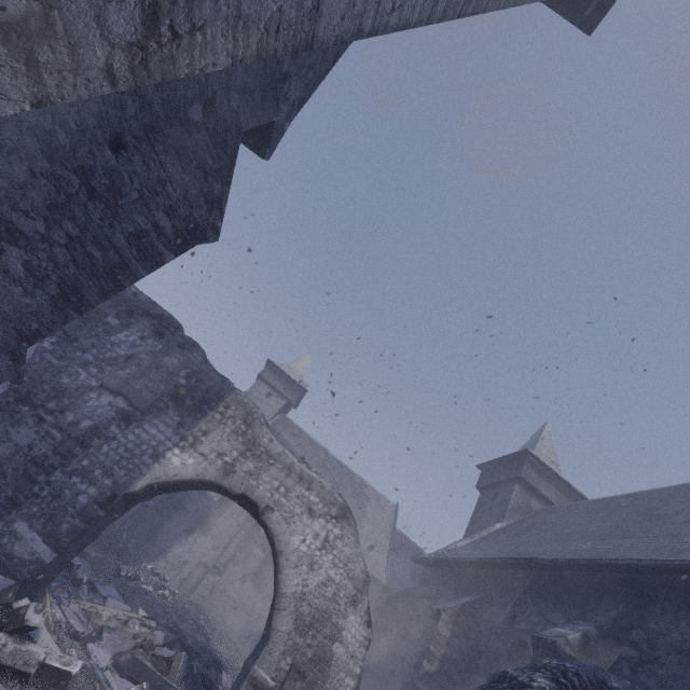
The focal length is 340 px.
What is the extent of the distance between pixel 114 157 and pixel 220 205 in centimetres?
134

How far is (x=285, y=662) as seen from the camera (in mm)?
4406

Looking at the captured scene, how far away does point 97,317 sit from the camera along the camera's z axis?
6.43 m

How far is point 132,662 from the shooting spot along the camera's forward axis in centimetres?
600

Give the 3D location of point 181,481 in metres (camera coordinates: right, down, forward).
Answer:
(-2.57, 2.14, 5.42)

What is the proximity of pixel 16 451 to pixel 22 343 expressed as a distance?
266 cm

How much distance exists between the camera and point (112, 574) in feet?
33.9

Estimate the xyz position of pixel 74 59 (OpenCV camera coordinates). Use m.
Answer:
(-0.88, -0.93, 1.12)

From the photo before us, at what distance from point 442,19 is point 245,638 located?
82.0 feet

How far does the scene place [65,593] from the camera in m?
6.85

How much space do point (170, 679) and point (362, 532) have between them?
1990 centimetres

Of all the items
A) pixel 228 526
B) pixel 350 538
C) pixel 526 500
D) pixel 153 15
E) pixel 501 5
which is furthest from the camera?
pixel 228 526

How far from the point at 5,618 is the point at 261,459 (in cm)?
329

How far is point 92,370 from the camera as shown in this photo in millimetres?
5895

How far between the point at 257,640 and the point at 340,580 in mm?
18875

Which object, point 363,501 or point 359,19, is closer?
point 359,19

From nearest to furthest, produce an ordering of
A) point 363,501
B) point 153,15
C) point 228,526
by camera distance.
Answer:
1. point 153,15
2. point 228,526
3. point 363,501

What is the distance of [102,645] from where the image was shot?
6211 millimetres

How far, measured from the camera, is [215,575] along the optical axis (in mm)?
18297

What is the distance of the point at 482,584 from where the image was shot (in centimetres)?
1172

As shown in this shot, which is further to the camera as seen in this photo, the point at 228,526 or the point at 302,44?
the point at 228,526

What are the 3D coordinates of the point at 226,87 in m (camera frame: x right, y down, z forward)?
(-1.59, -3.46, 4.64)

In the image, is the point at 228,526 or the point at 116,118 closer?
the point at 116,118
